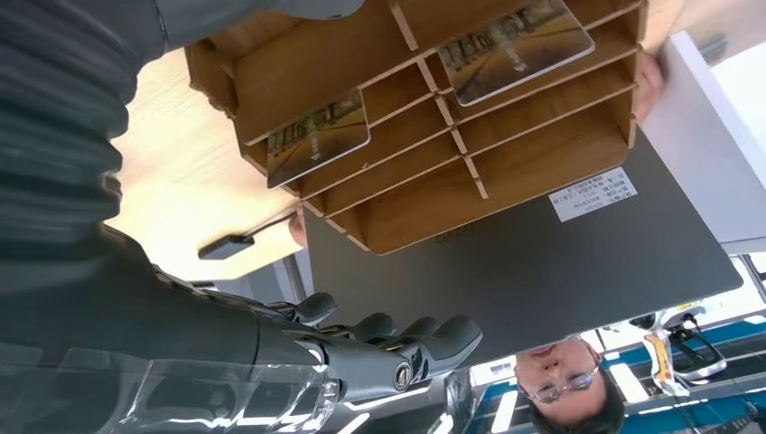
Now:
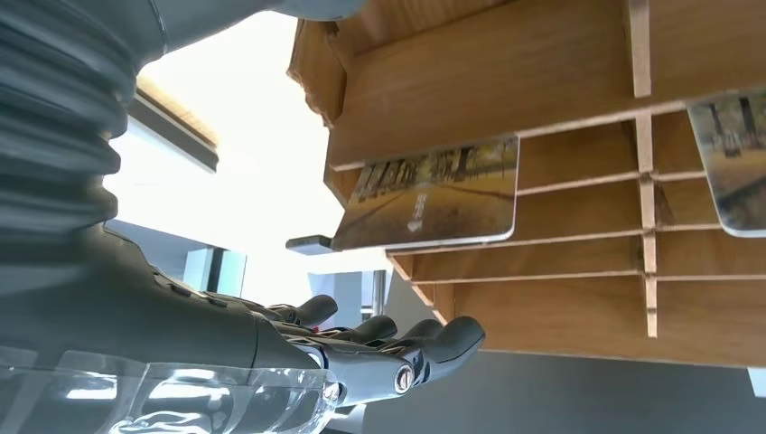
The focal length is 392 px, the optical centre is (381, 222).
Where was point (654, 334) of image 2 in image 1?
[486, 196]
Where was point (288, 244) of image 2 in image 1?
[201, 253]
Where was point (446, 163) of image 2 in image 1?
[322, 116]
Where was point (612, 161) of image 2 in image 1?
[417, 90]
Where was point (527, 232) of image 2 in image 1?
[387, 152]
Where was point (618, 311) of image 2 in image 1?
[463, 191]
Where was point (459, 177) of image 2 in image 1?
[332, 122]
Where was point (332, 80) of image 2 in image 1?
[223, 84]
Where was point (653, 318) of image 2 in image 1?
[480, 184]
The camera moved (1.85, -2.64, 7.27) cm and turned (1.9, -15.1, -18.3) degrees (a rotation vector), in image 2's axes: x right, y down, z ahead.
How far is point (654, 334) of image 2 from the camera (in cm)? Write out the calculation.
In image 1: (486, 196)
Lens distortion: small
Corrected for the turn = (486, 196) rotated by (-1.9, 15.1, 18.3) degrees = (607, 263)
Shift in y = 263 - 334 = -71 px
Pixels from centre = 263 - 222 = 41 px
Depth = (focal length · move down - pixels from centre · move ahead) / shift = (392 · (-2.64) - 41 · 7.27) / (-71) = (-1034.88 - 298.07) / (-71) = -1332.95 / (-71) = 18.8 cm
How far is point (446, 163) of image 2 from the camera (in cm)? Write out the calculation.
In image 1: (322, 116)
Lens distortion: small
Corrected for the turn = (322, 116) rotated by (-1.9, 15.1, 18.3) degrees = (458, 132)
Shift in y = 132 - 163 = -31 px
Pixels from centre = 132 - 222 = -90 px
Depth = (focal length · move down - pixels from centre · move ahead) / shift = (392 · (-2.64) - (-90) · 7.27) / (-31) = (-1034.88 - (-654.3)) / (-31) = -380.58 / (-31) = 12.3 cm
